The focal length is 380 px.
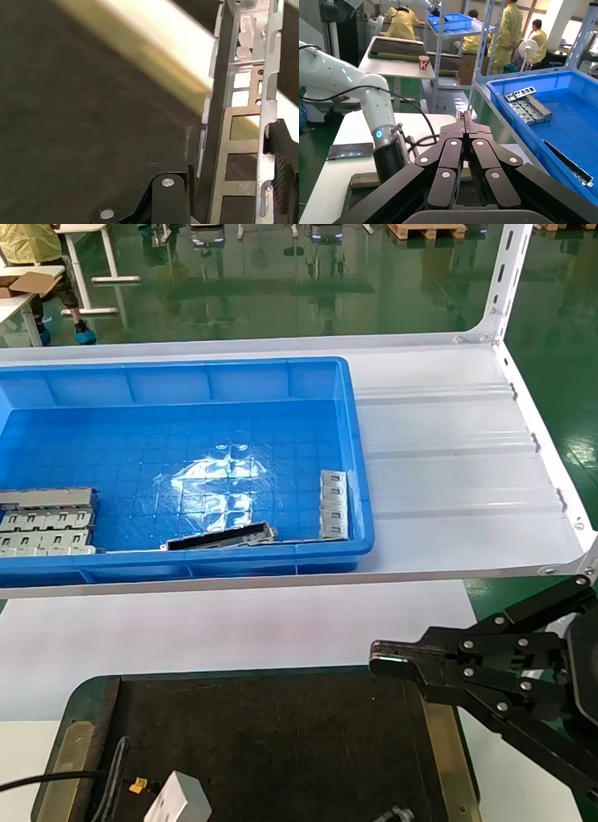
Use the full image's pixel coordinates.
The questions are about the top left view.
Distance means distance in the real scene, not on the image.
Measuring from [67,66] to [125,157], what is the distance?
0.11 m

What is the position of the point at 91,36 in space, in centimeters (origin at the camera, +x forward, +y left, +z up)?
(42.1, 5.9, 7.9)

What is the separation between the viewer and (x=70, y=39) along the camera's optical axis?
1.338 ft

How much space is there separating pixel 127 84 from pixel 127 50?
4.7 centimetres

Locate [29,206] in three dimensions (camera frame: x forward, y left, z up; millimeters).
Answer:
(301, 88, -71)

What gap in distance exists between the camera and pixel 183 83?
0.44 meters

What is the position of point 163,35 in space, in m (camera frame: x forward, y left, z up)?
(0.541, -0.021, 0.106)

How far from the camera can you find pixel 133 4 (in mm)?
549

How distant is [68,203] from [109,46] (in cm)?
18.2

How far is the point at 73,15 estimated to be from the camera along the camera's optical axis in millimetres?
428

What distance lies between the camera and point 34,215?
0.30 metres

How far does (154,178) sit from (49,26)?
0.32m

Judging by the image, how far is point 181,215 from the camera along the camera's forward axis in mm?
105

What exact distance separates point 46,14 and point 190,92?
0.557ft

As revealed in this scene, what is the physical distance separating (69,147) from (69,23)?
14.5cm

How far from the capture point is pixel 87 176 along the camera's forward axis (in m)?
0.33

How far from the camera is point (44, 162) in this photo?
32.5 centimetres

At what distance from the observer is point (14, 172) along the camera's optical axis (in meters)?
0.31
